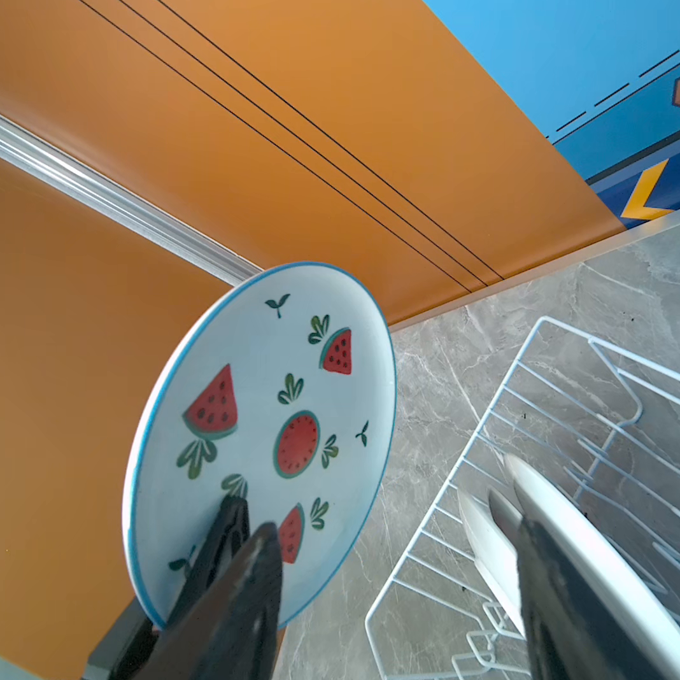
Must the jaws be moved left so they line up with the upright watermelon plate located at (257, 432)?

yes

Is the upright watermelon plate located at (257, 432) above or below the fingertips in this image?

In the image, the upright watermelon plate located at (257, 432) is above the fingertips.

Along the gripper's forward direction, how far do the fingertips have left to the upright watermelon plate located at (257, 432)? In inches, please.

About 4.9 in along the axis.

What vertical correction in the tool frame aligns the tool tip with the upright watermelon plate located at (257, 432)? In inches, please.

It's 3.4 in down.

